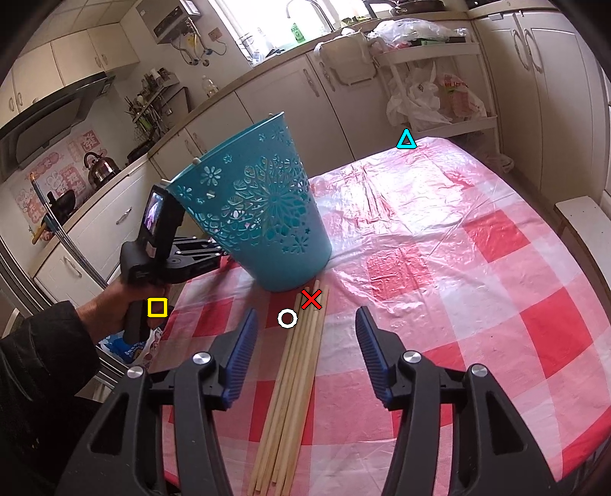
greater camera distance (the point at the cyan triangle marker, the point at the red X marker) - The point at the cyan triangle marker.
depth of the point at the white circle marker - 22.4 cm.
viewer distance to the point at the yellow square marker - 24.2 cm.
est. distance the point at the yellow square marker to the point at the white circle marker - 16.6 cm.
